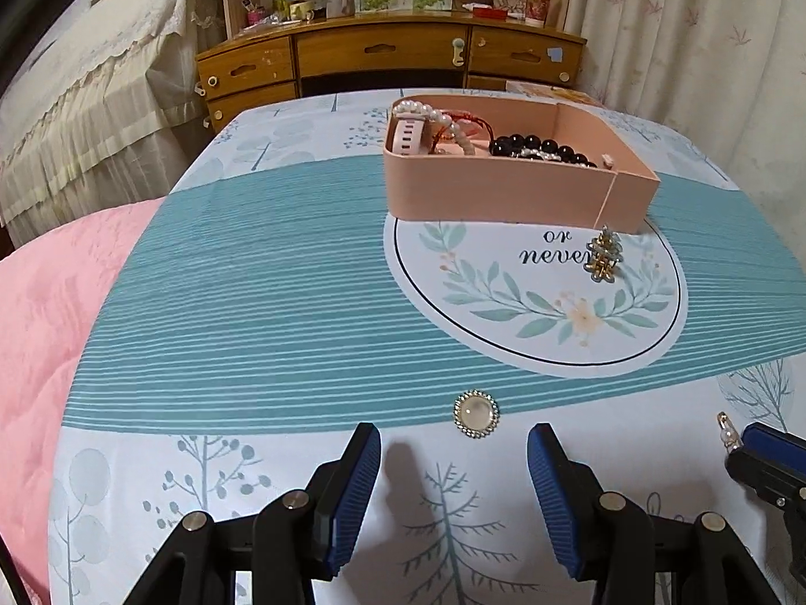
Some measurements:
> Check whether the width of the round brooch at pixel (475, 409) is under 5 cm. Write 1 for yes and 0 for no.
1
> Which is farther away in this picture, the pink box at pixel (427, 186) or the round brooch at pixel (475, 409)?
pink box
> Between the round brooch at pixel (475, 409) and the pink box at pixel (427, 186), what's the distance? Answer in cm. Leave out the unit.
13.1
